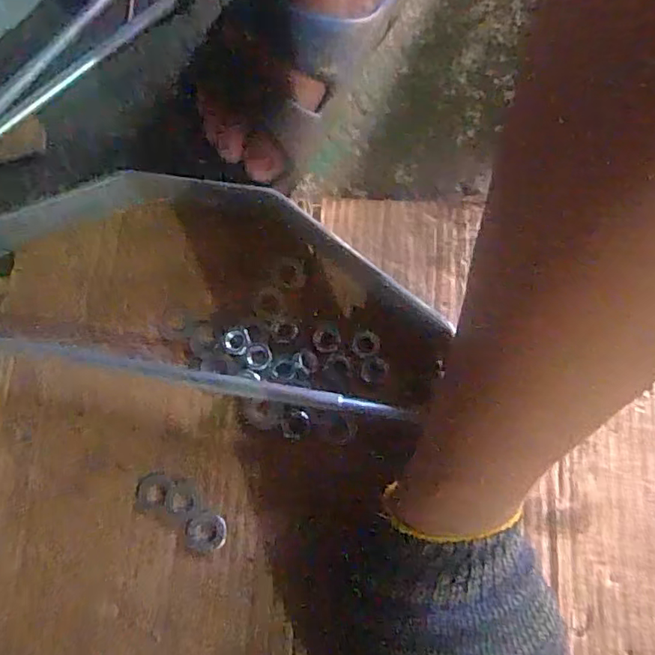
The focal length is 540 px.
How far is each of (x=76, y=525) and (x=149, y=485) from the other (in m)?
0.054

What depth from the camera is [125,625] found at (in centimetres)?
34.9

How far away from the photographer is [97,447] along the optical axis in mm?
372

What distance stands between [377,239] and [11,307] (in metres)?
0.274

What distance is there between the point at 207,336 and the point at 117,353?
6.5cm

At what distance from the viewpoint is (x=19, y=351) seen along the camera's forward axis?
38.4cm

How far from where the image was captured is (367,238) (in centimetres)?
39.9

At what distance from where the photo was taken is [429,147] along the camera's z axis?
42.7 centimetres

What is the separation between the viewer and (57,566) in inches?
13.96

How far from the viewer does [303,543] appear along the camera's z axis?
0.353 metres

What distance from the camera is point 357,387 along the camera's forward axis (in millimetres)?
366

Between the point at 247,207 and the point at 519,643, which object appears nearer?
the point at 519,643

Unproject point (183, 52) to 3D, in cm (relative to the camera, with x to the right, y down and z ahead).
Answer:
(-12.2, -23.2, 45.6)

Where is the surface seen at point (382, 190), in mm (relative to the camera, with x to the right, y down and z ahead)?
(42, -104, 412)

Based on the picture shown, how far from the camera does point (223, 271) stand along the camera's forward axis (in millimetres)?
398

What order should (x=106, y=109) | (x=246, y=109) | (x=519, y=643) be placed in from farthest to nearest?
(x=106, y=109) → (x=246, y=109) → (x=519, y=643)

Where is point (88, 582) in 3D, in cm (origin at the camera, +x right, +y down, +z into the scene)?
(-15.6, 16.7, 35.3)

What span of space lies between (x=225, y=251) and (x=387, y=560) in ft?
0.784

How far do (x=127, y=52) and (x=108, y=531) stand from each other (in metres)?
0.376

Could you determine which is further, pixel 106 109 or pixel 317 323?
pixel 106 109

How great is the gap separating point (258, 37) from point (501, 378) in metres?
0.308

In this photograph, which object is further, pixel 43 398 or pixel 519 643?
pixel 43 398

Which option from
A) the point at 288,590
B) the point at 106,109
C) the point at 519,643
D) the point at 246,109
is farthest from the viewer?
the point at 106,109
